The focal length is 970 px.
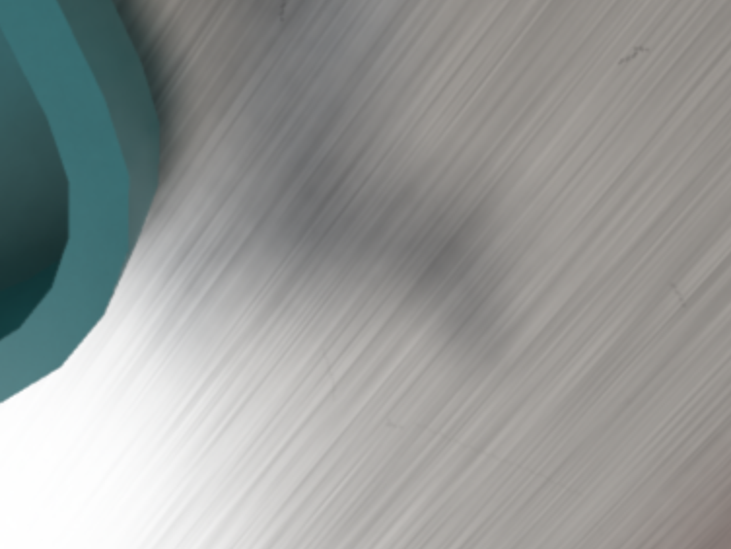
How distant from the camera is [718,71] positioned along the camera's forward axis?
16.7 cm

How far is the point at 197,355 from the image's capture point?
0.576 feet

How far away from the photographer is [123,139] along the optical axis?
12.9 cm

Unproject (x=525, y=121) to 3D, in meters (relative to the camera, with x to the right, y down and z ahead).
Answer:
(0.027, -0.026, 0.167)

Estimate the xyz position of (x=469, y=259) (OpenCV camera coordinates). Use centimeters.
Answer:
(1.8, -0.3, 17.4)

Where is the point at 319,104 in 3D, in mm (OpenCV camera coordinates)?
(-8, -29, 163)

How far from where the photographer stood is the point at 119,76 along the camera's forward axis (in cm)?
13.7

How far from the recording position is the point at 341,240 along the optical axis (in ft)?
0.56

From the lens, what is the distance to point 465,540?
194 mm

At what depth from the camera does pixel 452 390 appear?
18.2 cm

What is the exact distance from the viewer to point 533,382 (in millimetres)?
183

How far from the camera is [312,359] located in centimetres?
17.8
